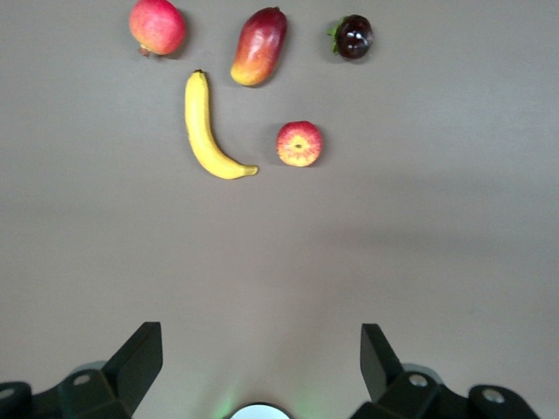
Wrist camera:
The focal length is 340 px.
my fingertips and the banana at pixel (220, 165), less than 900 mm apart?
yes
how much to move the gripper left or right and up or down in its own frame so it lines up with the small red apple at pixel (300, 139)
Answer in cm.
It's 3.7 cm right and 14.5 cm up in the gripper's frame.
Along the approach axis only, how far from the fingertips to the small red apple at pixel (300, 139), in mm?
Still 375 mm.
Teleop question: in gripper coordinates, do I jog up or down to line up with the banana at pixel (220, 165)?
In the end effector's frame, pointing straight at the banana at pixel (220, 165) requires the gripper to move up.
